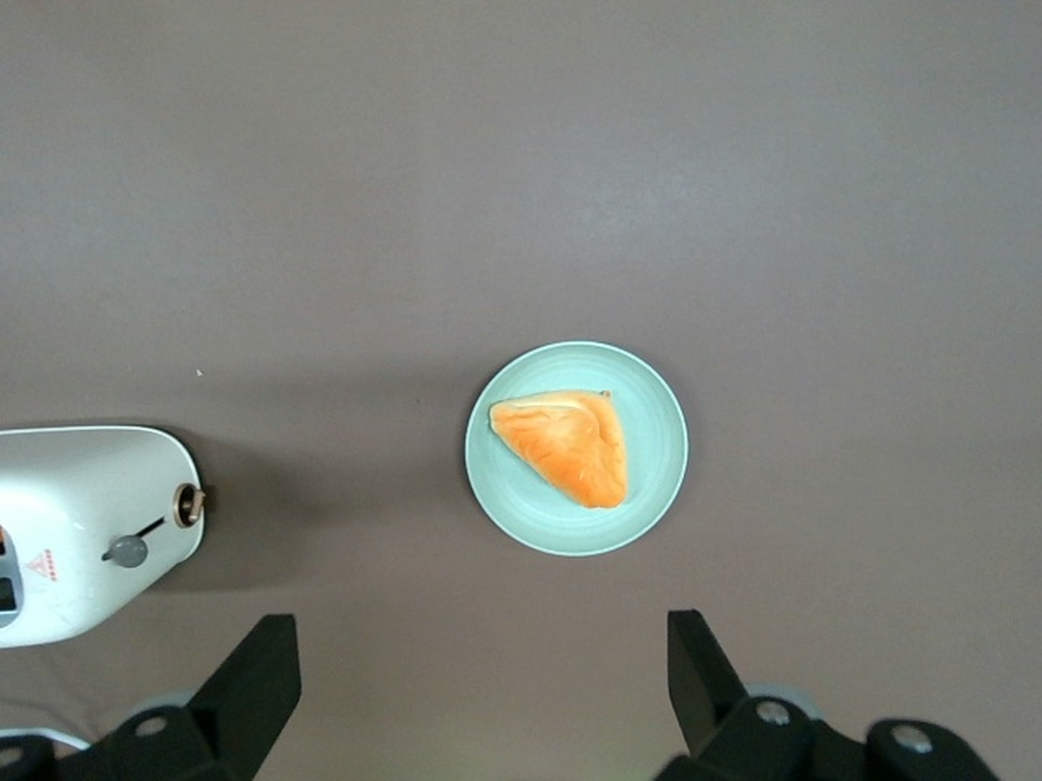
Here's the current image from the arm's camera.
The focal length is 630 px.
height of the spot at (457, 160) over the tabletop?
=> approximately 0.000 m
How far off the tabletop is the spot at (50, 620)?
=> approximately 0.162 m
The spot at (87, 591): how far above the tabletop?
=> approximately 0.157 m
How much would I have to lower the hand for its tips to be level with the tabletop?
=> approximately 0.426 m
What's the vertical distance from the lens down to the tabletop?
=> approximately 0.569 m
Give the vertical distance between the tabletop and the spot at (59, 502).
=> approximately 0.154 m
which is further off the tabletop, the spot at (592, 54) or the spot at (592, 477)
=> the spot at (592, 477)
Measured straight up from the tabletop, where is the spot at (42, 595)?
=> approximately 0.162 m
